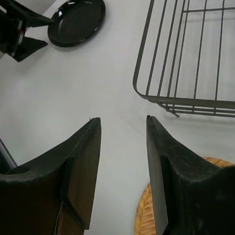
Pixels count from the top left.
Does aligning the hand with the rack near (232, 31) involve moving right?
yes
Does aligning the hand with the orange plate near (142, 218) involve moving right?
yes
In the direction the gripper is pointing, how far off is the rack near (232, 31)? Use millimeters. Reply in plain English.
I'd say 261 mm.
